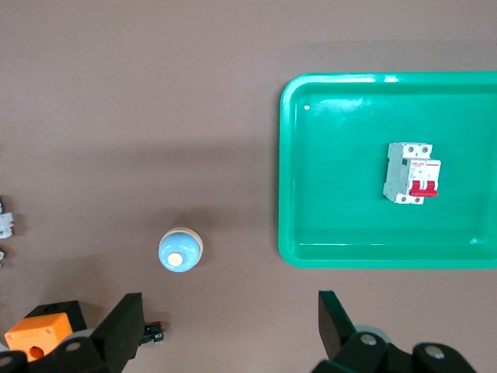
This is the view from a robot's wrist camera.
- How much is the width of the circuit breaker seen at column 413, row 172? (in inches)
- Roughly 2.5 in.
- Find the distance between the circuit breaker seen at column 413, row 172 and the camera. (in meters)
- Roughly 0.355 m.
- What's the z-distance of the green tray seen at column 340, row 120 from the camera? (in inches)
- Roughly 16.0 in.
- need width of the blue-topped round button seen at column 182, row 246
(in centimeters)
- Roughly 6.1 cm.
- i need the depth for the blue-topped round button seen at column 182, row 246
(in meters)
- Roughly 0.422 m.
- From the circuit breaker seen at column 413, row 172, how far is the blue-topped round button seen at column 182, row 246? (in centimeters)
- Roughly 31.4 cm.
